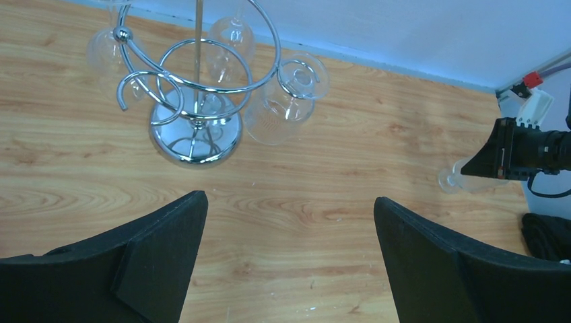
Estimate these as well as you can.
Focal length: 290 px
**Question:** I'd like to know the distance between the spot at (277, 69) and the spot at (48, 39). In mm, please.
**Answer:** 415 millimetres.

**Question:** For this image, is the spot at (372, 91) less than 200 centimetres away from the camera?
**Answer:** Yep.

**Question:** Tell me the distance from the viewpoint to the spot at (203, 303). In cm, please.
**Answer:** 40.6 centimetres.

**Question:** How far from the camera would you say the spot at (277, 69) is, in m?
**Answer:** 0.283 metres.

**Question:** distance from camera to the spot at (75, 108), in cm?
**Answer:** 43.0 centimetres.

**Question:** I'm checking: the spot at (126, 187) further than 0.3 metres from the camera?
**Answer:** Yep.

